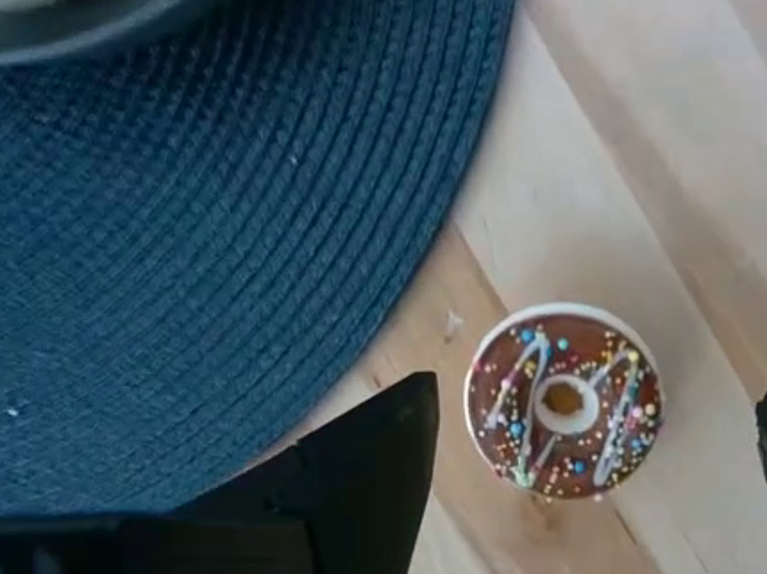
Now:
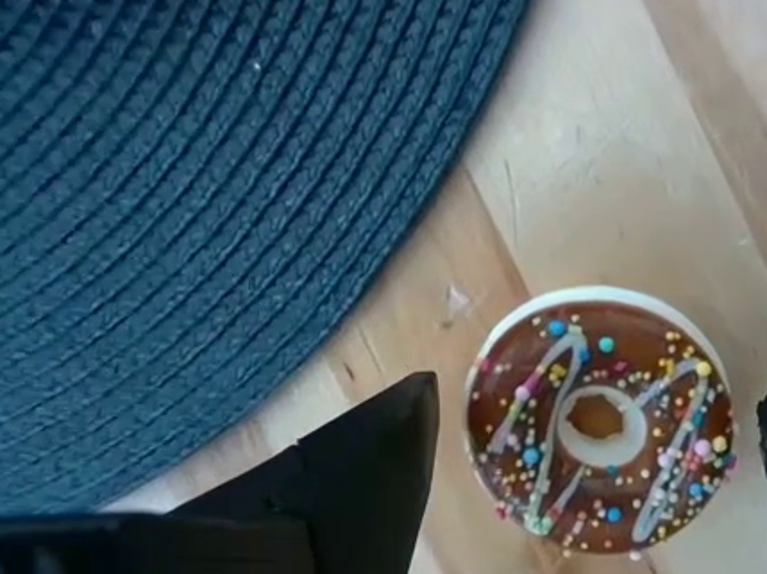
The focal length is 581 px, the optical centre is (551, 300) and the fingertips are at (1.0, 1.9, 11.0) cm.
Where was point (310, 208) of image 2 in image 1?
[339, 262]
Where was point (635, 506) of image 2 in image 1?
[594, 460]
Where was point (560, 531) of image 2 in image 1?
[541, 483]
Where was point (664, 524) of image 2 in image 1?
[616, 471]
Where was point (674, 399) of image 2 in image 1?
[615, 379]
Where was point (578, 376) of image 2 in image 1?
[545, 368]
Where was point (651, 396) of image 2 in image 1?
[599, 378]
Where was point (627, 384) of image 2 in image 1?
[581, 372]
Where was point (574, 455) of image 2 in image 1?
[548, 427]
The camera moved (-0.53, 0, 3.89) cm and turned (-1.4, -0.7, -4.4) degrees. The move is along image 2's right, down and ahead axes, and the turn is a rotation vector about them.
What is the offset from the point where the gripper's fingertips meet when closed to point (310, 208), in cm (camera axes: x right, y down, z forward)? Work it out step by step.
In image 1: (339, 262)
Lens distortion: small
Corrected for the turn = (339, 262) rotated by (1.4, 0.7, 4.4) degrees = (351, 232)
Parallax in x = 351 - 310 = 41 px
Pixels from centre = 351 - 551 = -200 px
Depth = (focal length * move right - pixels from centre * move ahead) / parallax = (581 * (-0.53) - (-200) * 3.89) / 41 = (-307.93 - (-778)) / 41 = 470.07 / 41 = 11.5 cm
Right of the camera = (x - centre x) * depth / focal length = (310 - 551) * 11.5 / 581 = -4.8 cm
Down from the camera = (y - centre y) * depth / focal length = (208 - 300) * 11.5 / 581 = -1.8 cm
From the fingertips = (right, down, depth) - fingertips = (-4.8, -1.8, 11.5) - (1.0, 1.9, 11.0) = (-5.8, -3.7, 0.5) cm
Between the fingers? no
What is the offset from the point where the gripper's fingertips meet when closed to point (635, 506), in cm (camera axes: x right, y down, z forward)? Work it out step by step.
In image 1: (594, 460)
Lens distortion: small
Corrected for the turn = (594, 460) rotated by (1.4, 0.7, 4.4) degrees = (589, 448)
Parallax in y = 448 - 506 = -58 px
Pixels from centre = 448 - 300 = 148 px
Depth = (focal length * move down - pixels from centre * move ahead) / parallax = (581 * 0 - 148 * 3.89) / (-58) = (0 - 575.72) / (-58) = -575.72 / (-58) = 9.9 cm
Right of the camera = (x - centre x) * depth / focal length = (635 - 551) * 9.9 / 581 = 1.4 cm
Down from the camera = (y - centre y) * depth / focal length = (506 - 300) * 9.9 / 581 = 3.5 cm
From the fingertips = (right, down, depth) - fingertips = (1.4, 3.5, 9.9) - (1.0, 1.9, 11.0) = (0.4, 1.6, -1.1) cm
Between the fingers? maybe
